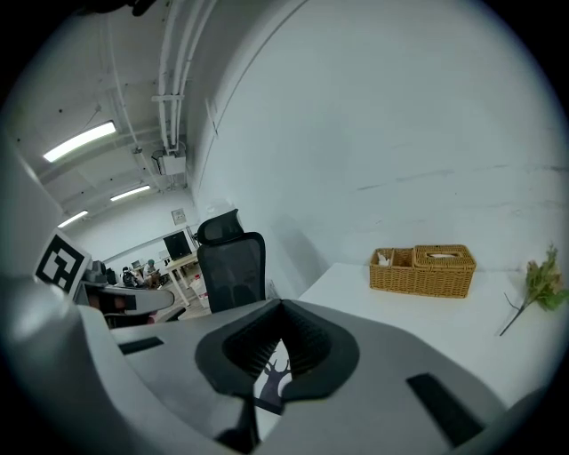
### Depth reading at the spot at x=228, y=145? [mm] A rough figure will do.
1082

### How much greater is the camera distance to the spot at x=267, y=275 than to the spot at x=291, y=275? [mm] A rough figure will do.
337

### Depth to the spot at x=242, y=193, please. [mm] A rough figure will do.
1159

### Which one is closer up, the spot at x=382, y=206 or the spot at x=242, y=159?
spot at x=382, y=206

### distance from camera to the spot at x=161, y=227? [mm] A rough figure will do.
3631

